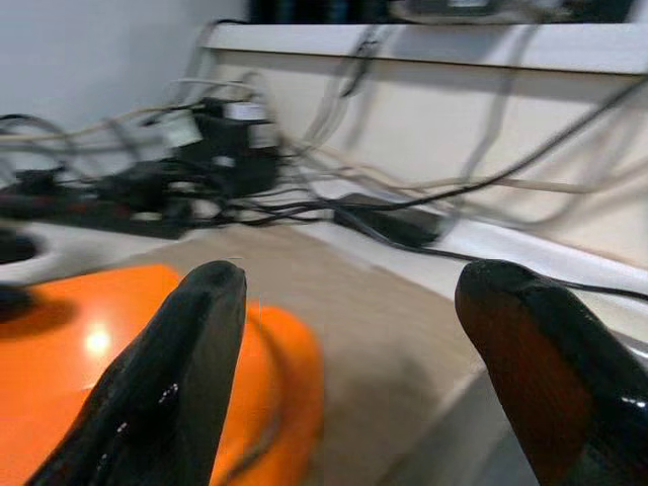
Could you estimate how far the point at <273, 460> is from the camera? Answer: about 8.3 in
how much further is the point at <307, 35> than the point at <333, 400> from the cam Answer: about 11.2 in
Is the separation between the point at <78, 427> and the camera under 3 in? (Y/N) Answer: Y
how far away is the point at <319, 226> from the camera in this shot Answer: about 20.9 in
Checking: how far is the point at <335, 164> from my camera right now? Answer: about 23.6 in
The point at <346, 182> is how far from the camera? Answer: about 23.3 in
